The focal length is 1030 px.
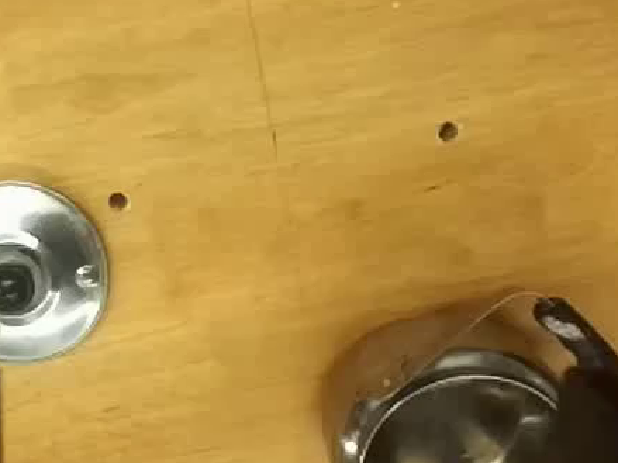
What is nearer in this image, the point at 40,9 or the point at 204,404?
the point at 40,9

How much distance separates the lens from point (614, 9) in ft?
1.663

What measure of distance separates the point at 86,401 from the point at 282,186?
153 millimetres

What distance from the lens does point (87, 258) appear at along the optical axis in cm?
49.5

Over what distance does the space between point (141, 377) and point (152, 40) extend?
0.173 meters

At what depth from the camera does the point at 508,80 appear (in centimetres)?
51.0

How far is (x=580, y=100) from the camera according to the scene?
516 mm

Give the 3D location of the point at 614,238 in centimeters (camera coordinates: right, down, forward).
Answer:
(14.3, 0.4, 53.6)

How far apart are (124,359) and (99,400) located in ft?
0.090

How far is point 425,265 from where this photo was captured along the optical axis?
0.530 m

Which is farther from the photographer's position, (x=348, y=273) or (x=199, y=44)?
(x=348, y=273)

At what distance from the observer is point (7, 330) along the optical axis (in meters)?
0.498

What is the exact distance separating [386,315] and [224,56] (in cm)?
15.3

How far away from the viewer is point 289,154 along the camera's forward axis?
0.507 meters

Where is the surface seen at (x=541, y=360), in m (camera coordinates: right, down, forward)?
(0.101, 0.059, 0.492)

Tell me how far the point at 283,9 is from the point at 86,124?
4.19 inches

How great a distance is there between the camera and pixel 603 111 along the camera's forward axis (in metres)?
0.519

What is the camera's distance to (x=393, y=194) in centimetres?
51.8

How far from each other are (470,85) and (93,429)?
0.255m

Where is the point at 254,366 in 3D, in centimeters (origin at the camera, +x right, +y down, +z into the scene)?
(-2.9, 7.0, 53.6)
